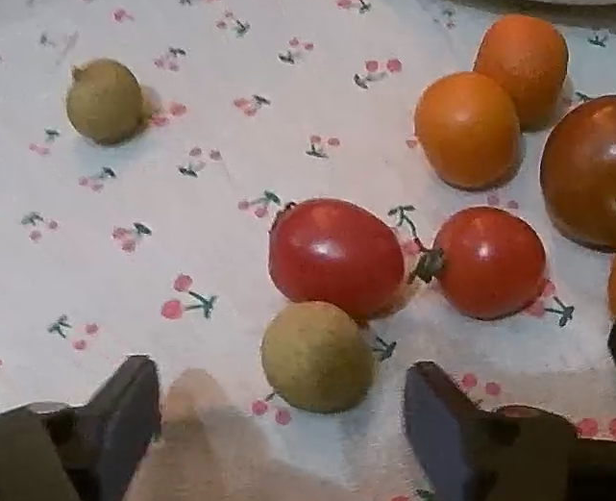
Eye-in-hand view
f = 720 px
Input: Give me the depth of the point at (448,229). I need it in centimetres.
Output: 17.5 centimetres.
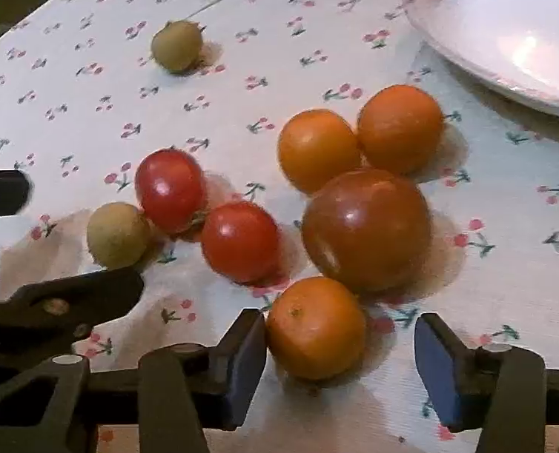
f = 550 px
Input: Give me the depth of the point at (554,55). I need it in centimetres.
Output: 22.9 centimetres.
